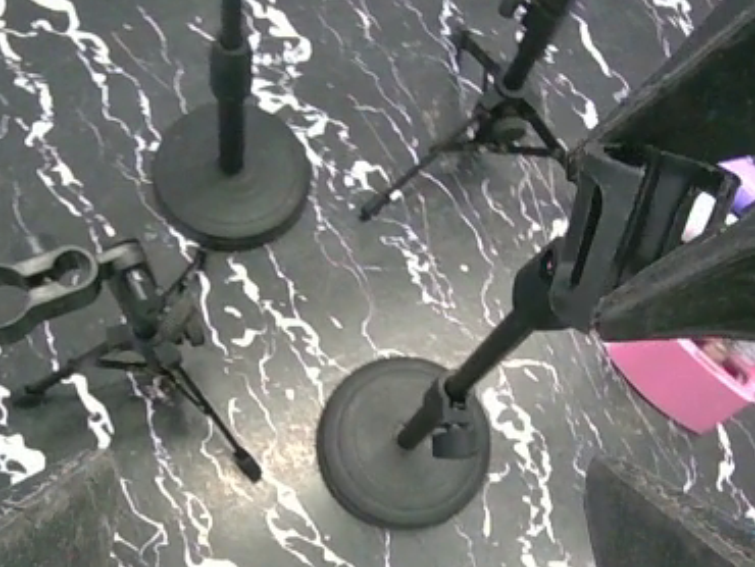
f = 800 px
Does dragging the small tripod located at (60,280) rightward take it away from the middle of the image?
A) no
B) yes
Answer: A
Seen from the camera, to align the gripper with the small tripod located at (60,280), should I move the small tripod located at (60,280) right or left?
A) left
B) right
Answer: B
